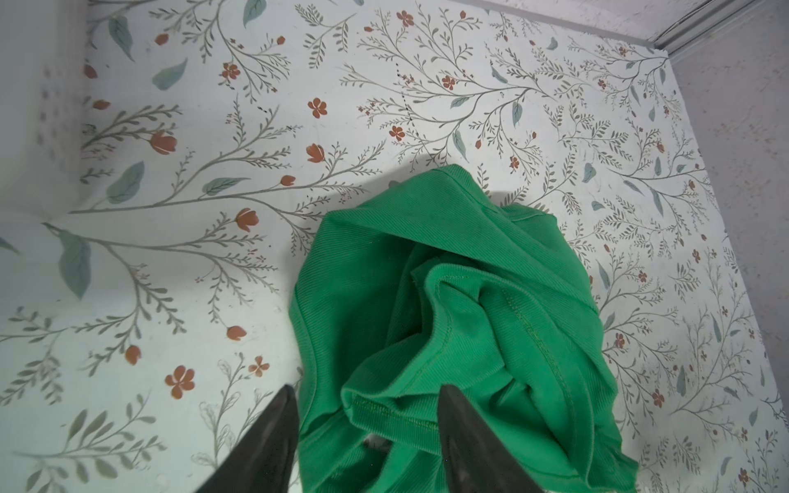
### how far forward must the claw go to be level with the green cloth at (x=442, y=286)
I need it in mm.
90 mm.

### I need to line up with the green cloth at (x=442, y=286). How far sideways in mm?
49 mm right.

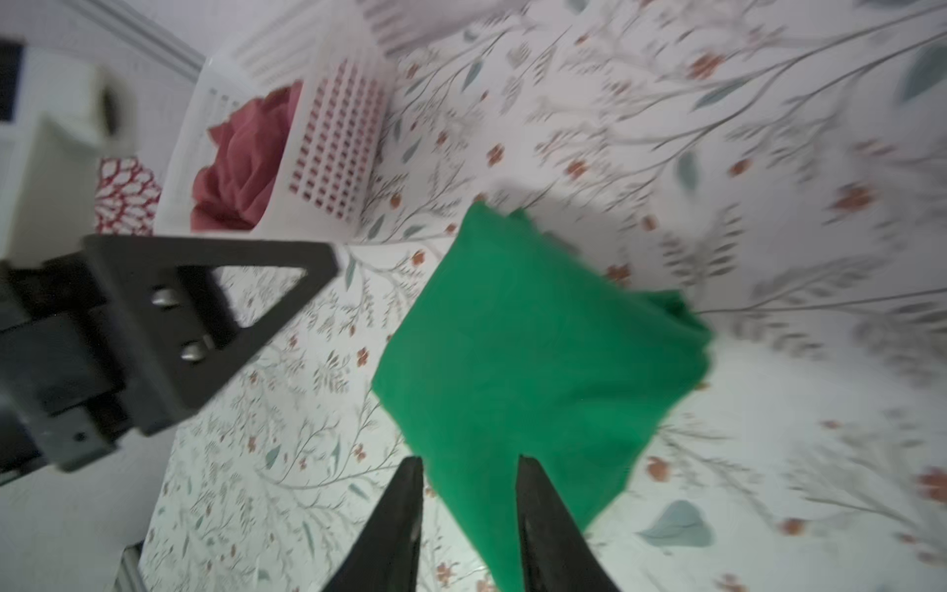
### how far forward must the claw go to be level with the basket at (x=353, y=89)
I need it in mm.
302 mm.

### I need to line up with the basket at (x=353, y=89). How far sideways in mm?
108 mm left.

